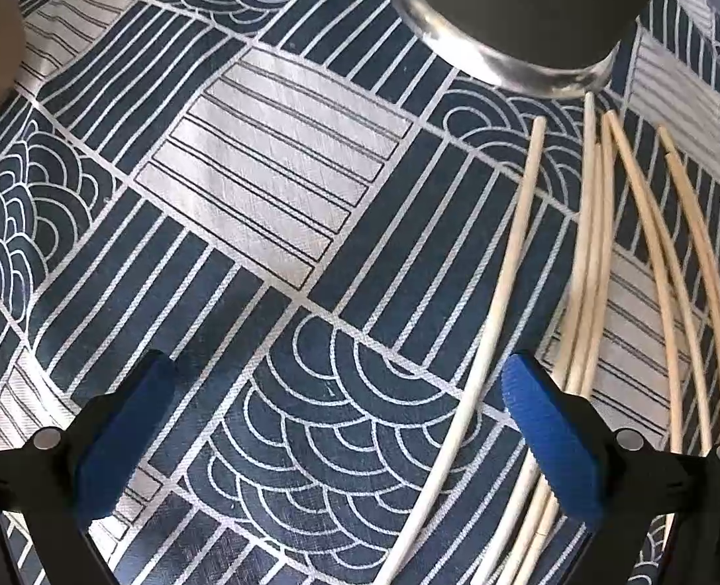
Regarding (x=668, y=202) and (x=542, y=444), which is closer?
(x=542, y=444)

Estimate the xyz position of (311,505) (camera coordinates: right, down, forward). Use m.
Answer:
(-0.014, 0.066, 0.112)

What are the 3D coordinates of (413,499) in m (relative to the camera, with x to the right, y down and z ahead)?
(0.017, 0.065, 0.115)

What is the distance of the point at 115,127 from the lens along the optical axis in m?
0.126

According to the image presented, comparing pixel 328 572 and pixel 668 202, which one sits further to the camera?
pixel 668 202

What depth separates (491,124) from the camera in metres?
0.137

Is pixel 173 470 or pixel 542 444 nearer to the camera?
pixel 542 444

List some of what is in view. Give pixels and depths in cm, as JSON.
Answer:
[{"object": "blue-and-white tablecloth", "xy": [272, 179], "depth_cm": 12.7}]

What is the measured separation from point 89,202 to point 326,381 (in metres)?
0.105

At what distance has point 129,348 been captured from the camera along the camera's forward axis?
115mm

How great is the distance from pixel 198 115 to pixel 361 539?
15.5 centimetres

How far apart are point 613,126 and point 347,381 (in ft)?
0.478

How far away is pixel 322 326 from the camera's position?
0.121 m

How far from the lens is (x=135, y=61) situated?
0.431 ft

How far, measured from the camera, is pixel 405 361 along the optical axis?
0.121 meters

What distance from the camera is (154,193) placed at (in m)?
0.124

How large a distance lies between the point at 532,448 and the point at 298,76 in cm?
14.5

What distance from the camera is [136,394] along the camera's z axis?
8.6cm
